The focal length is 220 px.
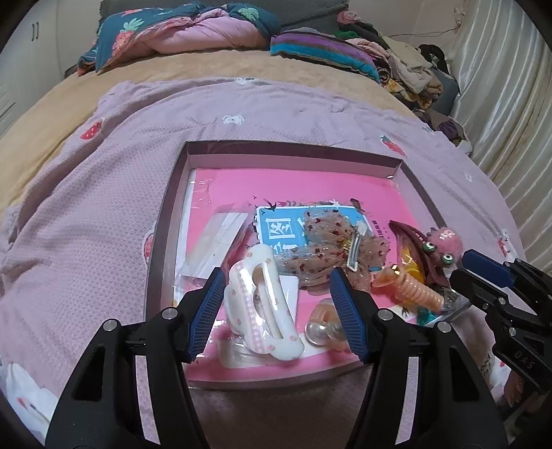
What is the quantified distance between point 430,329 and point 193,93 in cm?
47.9

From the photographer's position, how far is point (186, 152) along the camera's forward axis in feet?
0.703

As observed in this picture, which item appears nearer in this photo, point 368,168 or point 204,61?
point 368,168

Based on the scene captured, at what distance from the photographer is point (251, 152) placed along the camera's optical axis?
0.785 ft

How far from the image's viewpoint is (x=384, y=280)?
0.167 meters

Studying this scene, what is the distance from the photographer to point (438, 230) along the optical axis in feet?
0.576

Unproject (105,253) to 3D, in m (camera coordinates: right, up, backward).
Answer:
(-0.157, -0.027, -0.151)

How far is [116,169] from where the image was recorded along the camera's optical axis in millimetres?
203

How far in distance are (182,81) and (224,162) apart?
0.313m

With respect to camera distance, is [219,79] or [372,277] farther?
[219,79]

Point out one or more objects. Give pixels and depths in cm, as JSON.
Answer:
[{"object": "pink floor", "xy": [305, 196], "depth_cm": 23.9}, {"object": "metal clip", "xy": [354, 252], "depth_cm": 16.8}, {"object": "orange spiral hair coil", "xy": [412, 287], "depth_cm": 15.9}, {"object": "pink fuzzy hair clip", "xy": [441, 242], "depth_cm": 16.2}, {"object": "purple strawberry blanket", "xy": [101, 214], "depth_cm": 16.8}]

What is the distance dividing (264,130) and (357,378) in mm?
327

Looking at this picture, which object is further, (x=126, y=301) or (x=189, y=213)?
(x=189, y=213)

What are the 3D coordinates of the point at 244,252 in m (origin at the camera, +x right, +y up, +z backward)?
(-0.027, -0.024, -0.184)

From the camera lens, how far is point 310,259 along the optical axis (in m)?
0.164

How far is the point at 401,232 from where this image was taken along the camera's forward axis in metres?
0.215

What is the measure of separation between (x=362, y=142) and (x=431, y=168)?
170 millimetres

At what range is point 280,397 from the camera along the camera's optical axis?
0.384 ft
